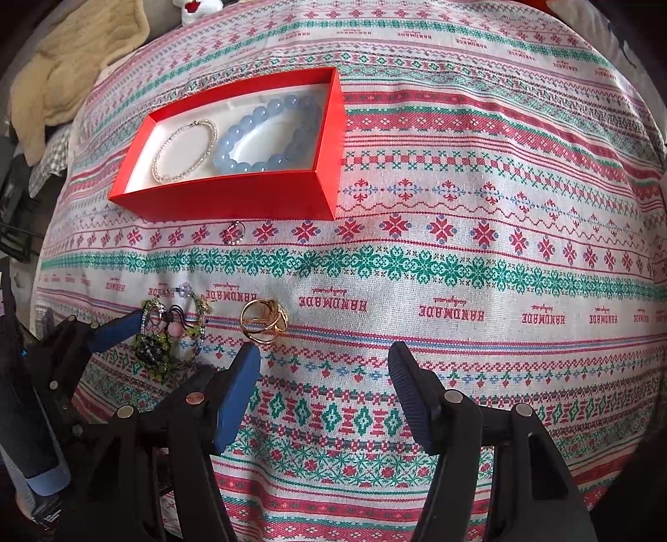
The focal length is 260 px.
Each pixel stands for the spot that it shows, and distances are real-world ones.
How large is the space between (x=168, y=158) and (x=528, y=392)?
1.030 ft

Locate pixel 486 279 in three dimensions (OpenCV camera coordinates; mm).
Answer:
(96, -1, 132)

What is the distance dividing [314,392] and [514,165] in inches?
8.27

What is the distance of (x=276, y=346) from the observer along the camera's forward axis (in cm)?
15.4

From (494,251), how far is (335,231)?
102 millimetres

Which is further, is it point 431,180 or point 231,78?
point 231,78

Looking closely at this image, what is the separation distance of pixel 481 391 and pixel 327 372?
3.81 inches

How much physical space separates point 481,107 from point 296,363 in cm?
24.7

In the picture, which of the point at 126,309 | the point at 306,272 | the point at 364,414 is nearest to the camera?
the point at 364,414

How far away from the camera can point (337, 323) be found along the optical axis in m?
0.15

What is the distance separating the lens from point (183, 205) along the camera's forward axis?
6.20 inches

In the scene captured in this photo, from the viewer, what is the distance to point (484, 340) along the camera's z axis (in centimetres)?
12.8

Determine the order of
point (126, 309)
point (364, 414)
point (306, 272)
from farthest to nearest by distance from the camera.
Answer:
point (126, 309) → point (306, 272) → point (364, 414)

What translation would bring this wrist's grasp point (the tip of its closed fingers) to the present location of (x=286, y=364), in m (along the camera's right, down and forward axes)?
(-0.025, 0.014, 0.020)

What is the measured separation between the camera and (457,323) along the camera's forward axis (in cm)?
13.3

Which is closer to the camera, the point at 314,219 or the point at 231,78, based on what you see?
the point at 314,219

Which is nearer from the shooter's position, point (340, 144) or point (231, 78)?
point (340, 144)

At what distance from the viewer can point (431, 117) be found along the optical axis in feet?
0.53

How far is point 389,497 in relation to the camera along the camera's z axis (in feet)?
0.36

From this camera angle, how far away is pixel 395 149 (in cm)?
16.4

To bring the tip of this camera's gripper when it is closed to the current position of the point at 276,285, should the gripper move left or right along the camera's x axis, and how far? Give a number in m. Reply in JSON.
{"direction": "left", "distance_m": 0.032}

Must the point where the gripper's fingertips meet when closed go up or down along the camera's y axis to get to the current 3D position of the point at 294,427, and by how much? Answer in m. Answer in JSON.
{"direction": "down", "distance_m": 0.052}

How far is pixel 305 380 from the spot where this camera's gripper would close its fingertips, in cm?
2.9

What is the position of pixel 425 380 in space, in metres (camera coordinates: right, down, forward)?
(0.036, 0.035, 0.082)

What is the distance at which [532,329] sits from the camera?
122 mm

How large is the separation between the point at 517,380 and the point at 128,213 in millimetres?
354

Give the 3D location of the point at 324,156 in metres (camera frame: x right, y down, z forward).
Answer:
(-0.001, -0.064, 0.120)
